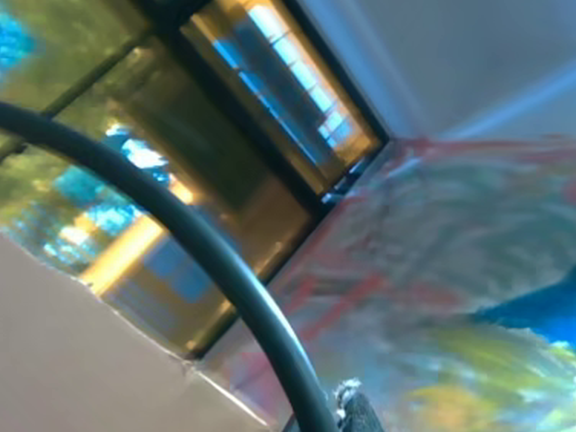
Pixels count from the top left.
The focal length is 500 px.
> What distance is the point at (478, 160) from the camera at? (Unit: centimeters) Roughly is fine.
Approximately 214 centimeters.
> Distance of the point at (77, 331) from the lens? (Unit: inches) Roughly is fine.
Close to 21 inches.
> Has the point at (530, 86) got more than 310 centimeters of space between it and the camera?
No.
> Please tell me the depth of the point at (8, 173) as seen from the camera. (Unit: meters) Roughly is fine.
Roughly 2.20 meters.
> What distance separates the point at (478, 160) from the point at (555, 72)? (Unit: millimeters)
About 517 millimeters apart.
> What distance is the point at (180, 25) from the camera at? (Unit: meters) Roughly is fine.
Roughly 2.51 meters from the viewpoint.
